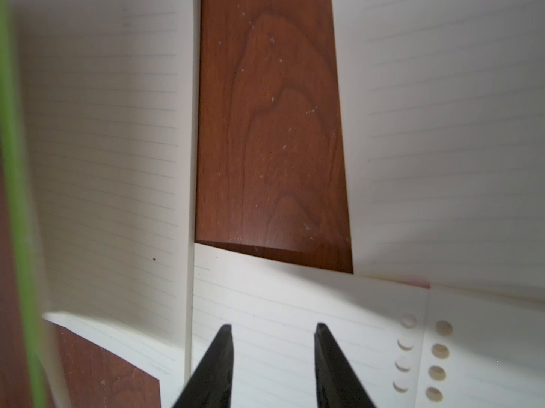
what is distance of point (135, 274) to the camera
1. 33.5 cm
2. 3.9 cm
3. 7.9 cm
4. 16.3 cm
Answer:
4
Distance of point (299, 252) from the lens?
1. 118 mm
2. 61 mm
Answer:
1
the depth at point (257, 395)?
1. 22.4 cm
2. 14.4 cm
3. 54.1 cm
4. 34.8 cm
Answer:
2
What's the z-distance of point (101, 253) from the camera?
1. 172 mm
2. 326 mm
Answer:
1
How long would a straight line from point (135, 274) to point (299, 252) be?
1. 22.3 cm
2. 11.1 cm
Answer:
2
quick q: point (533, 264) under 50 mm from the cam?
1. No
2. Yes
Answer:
1
